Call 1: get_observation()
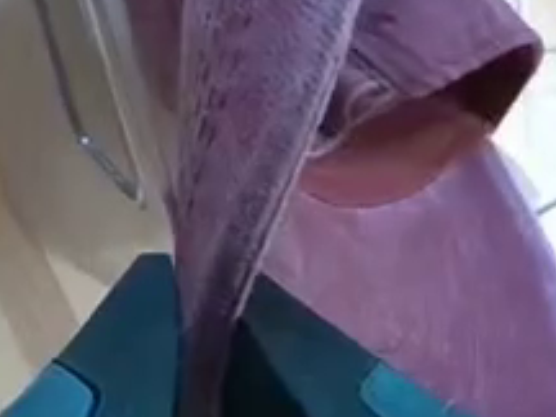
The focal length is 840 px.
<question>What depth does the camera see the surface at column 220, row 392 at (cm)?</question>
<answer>9.3 centimeters.</answer>
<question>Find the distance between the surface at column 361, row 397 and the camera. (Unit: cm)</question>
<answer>7.1 centimeters.</answer>
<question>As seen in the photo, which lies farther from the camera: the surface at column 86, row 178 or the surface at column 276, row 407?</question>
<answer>The surface at column 86, row 178.</answer>
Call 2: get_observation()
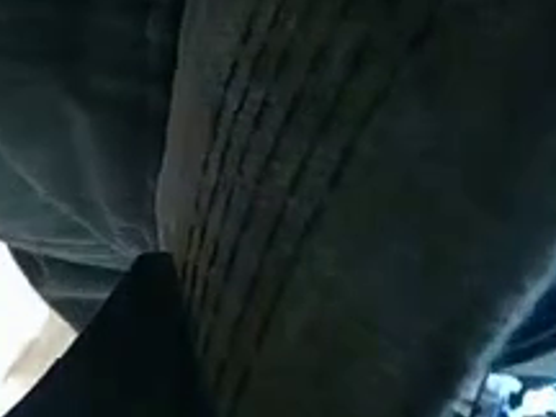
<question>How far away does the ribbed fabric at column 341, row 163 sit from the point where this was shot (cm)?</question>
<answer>7.8 centimeters.</answer>
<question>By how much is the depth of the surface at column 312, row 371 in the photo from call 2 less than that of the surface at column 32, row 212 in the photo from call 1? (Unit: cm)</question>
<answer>15.7 centimeters.</answer>
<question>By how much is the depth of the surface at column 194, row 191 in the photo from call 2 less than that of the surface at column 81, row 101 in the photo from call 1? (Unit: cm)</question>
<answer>13.5 centimeters.</answer>
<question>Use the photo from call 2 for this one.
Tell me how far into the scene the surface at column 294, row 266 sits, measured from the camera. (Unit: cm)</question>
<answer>8.1 centimeters.</answer>
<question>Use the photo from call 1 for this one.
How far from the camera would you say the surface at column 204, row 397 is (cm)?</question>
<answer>9.3 centimeters.</answer>
